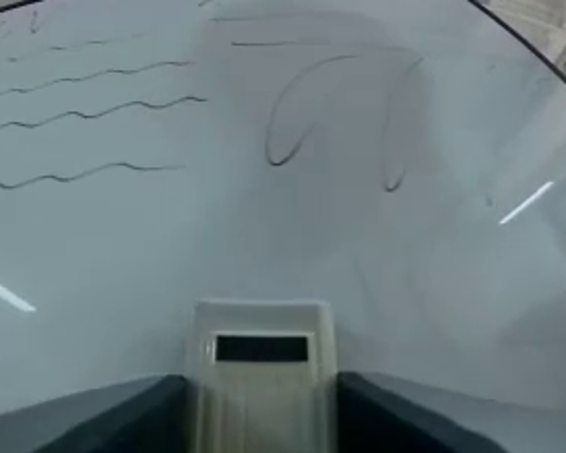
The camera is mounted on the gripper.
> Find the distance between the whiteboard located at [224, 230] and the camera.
15.8 centimeters
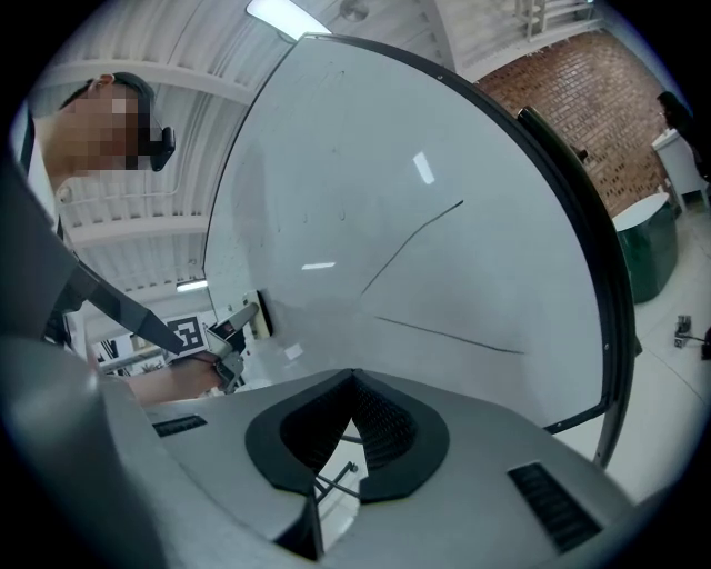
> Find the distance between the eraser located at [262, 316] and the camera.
33.8 centimeters
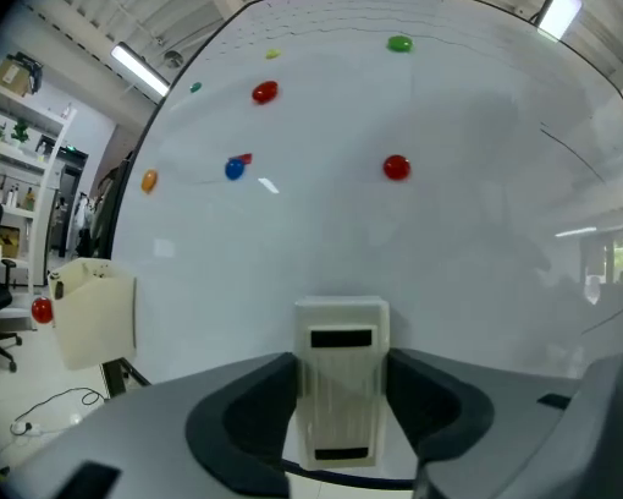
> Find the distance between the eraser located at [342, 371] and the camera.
8.5 centimeters
